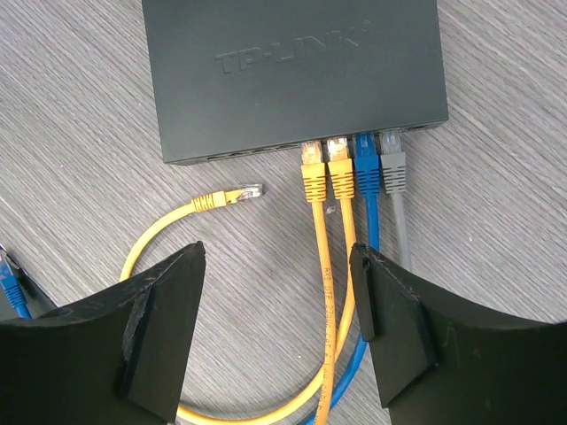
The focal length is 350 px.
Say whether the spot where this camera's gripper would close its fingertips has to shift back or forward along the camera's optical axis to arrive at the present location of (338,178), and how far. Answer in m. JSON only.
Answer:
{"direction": "forward", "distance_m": 0.046}

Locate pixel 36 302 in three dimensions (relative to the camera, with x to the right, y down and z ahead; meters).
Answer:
(-0.185, 0.068, 0.257)

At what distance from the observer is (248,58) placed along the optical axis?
0.189 metres

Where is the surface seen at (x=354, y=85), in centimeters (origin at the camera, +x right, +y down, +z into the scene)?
(3.6, -6.6, 17.9)

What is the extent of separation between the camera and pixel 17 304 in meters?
0.248

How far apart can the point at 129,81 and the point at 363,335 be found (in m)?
0.213

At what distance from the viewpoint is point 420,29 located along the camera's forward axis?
0.564 feet

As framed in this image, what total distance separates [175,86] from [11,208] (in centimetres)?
16.8

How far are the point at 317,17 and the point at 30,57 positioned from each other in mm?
207

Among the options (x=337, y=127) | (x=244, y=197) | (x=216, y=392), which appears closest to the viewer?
(x=337, y=127)

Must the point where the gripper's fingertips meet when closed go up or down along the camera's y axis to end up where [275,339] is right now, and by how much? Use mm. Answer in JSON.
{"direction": "down", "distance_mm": 65}

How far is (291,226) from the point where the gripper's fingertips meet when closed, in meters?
0.068

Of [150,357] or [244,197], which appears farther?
[244,197]

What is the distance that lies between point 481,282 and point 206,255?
0.168 m

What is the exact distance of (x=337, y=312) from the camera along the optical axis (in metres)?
0.214

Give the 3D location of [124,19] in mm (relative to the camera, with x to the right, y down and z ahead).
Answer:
(-106, -127, 227)

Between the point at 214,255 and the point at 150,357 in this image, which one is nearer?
the point at 150,357

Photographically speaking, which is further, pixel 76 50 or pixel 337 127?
pixel 76 50

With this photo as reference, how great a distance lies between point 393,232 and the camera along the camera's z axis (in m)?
0.206

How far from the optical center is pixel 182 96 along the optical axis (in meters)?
0.197

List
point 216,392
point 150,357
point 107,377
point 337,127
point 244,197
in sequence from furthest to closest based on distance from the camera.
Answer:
point 216,392, point 244,197, point 337,127, point 150,357, point 107,377

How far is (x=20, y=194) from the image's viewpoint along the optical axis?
0.828 feet

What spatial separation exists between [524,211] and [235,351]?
19.5 cm

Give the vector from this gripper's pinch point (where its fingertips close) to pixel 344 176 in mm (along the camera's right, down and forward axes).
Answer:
(36, -38, 44)

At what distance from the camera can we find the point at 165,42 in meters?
0.196

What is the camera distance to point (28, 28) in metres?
0.241

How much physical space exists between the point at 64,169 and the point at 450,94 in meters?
0.258
